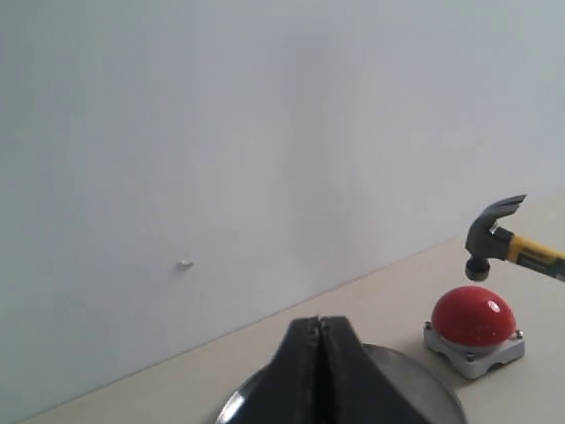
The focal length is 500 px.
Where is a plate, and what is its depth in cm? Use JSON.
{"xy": [435, 401], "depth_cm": 52.0}
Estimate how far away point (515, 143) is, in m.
0.812
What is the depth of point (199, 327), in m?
0.668
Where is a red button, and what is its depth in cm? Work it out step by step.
Position in the image: (475, 315)
Opposite edges: (431, 316), (513, 316)
Size in pixels = 513 - 431 = 82 px
Physical size ≈ 8.8 cm
Distance = focal length · physical size / size in pixels = 500 · 8.8 / 82 = 53.7 cm
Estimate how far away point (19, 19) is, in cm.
46.7
